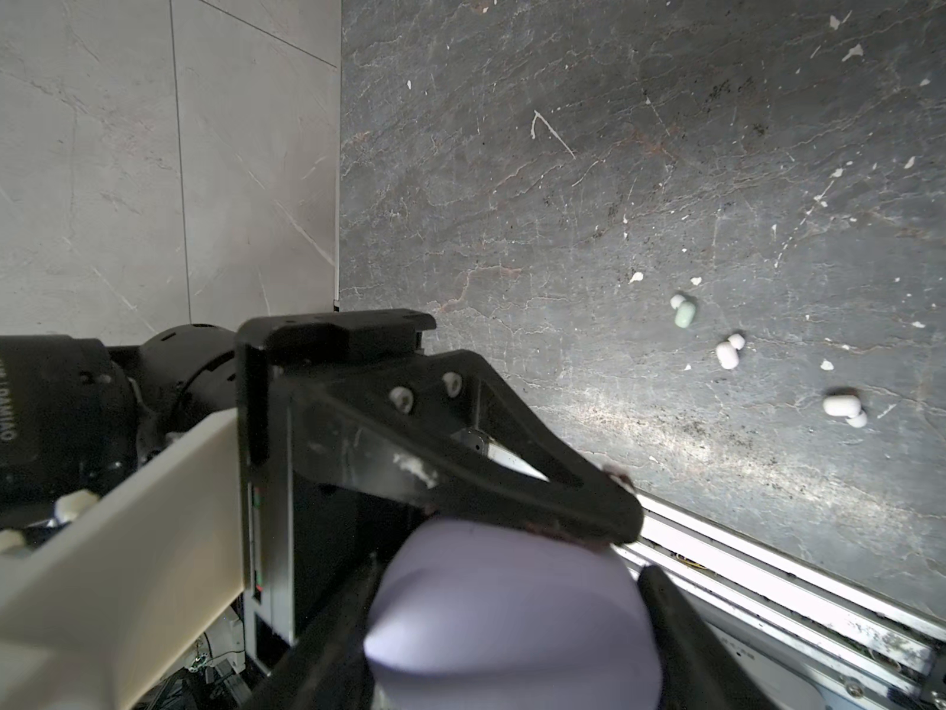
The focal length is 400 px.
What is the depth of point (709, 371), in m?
0.35
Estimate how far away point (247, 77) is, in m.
0.56
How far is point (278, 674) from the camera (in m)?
0.06
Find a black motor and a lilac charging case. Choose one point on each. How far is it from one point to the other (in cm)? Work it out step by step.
Black motor: at (41, 406), depth ≈ 12.7 cm
Lilac charging case: at (506, 633), depth ≈ 7.6 cm
Difference in the image plane ≈ 15.3 cm
Depth difference = 12.7 − 7.6 = 5.1 cm
Straight-line distance = √(difference in the image plane² + depth difference²) = √(15.3² + 5.1²) = 16.1 cm
